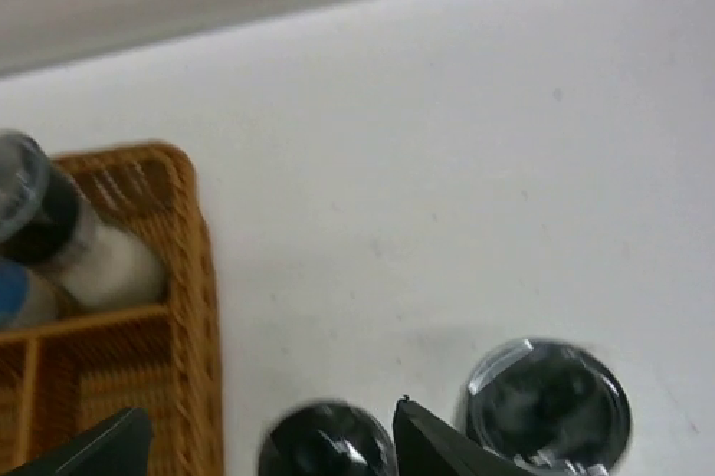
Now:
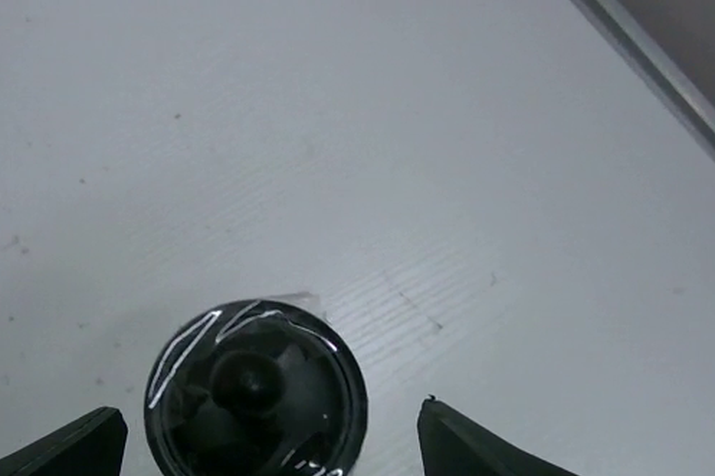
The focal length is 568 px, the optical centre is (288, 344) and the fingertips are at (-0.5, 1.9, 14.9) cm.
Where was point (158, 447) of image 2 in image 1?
[469, 418]
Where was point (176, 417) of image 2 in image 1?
[492, 404]
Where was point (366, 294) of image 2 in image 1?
[631, 380]
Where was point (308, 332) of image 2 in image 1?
[597, 375]
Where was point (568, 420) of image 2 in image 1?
out of view
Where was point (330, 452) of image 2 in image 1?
[592, 457]
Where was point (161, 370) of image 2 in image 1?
[482, 371]
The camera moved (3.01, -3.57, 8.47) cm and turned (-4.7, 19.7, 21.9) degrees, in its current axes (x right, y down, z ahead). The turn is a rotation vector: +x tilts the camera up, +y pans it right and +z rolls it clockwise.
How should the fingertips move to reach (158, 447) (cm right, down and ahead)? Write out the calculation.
Same point in image 1: (469, 418)
Lens distortion: small
Corrected for the turn = (469, 418) rotated by (4.7, -19.7, -21.9) degrees = (277, 336)
Shift in x = 277 − 158 = 119 px
Pixels from centre = 277 − 288 = -11 px
Depth = (focal length × move right − pixels from centre × move ahead) / shift = (568 × 3.01 − (-11) × 8.47) / 119 = (1709.68 − (-93.17)) / 119 = 1802.85 / 119 = 15.1 cm
Right of the camera = (x − centre x) × depth / focal length = (158 − 288) × 15.1 / 568 = -3.5 cm
Down from the camera = (y − centre y) × depth / focal length = (447 − 344) × 15.1 / 568 = 2.7 cm
From the fingertips = (right, down, depth) − fingertips = (-3.5, 2.7, 15.1) − (-0.5, 1.9, 14.9) = (-3.0, 0.8, 0.2) cm
Would the fingertips close on that exact spot? maybe
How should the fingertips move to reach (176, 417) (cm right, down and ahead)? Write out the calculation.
Same point in image 1: (492, 404)
Lens distortion: small
Corrected for the turn = (492, 404) rotated by (4.7, -19.7, -21.9) degrees = (291, 316)
Shift in x = 291 − 176 = 115 px
Pixels from centre = 291 − 288 = 3 px
Depth = (focal length × move right − pixels from centre × move ahead) / shift = (568 × 3.01 − 3 × 8.47) / 115 = (1709.68 − 25.41) / 115 = 1684.27 / 115 = 14.6 cm
Right of the camera = (x − centre x) × depth / focal length = (176 − 288) × 14.6 / 568 = -2.9 cm
Down from the camera = (y − centre y) × depth / focal length = (417 − 344) × 14.6 / 568 = 1.9 cm
From the fingertips = (right, down, depth) − fingertips = (-2.9, 1.9, 14.6) − (-0.5, 1.9, 14.9) = (-2.4, 0.0, -0.3) cm
Would the fingertips close on that exact spot? maybe
